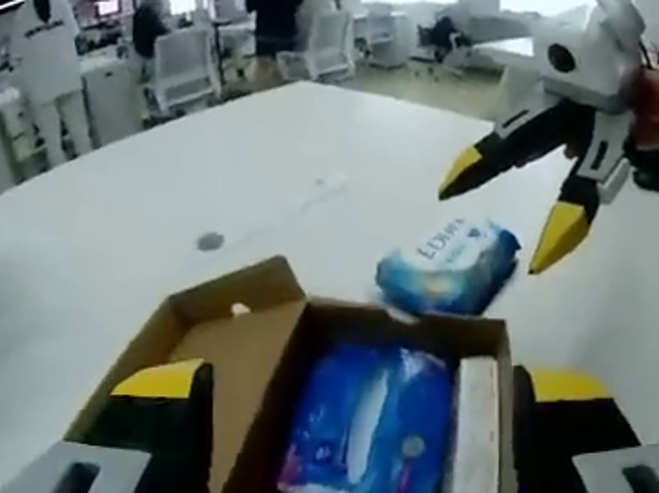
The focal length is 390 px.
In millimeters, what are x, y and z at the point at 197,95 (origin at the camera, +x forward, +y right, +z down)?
(2651, -1020, -1119)

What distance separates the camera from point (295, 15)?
274.0 centimetres

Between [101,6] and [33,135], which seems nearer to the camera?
[33,135]

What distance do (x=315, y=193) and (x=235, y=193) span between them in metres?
0.132

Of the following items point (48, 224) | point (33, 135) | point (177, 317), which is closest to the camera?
point (177, 317)

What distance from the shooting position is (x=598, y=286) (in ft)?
1.272

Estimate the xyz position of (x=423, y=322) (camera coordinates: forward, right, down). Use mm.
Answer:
(279, 69, 58)

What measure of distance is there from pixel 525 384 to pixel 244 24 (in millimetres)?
4014

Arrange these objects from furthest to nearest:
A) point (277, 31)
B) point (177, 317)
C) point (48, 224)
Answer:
point (277, 31)
point (48, 224)
point (177, 317)

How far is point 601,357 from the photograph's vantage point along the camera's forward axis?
1.020 ft

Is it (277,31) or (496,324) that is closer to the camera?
(496,324)

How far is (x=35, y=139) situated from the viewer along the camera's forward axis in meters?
2.227

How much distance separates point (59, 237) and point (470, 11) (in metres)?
5.317

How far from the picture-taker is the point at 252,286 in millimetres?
318

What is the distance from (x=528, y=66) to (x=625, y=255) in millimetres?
1880

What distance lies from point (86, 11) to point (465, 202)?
251.90 inches

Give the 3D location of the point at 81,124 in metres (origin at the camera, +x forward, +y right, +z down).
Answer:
(2.196, -1.758, -0.792)

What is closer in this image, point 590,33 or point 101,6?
point 590,33

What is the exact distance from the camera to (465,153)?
0.932ft

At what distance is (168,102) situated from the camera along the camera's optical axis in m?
2.499

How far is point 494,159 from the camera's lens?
0.271 meters

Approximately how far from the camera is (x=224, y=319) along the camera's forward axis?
34.2 centimetres

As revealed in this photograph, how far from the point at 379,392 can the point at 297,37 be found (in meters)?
3.164
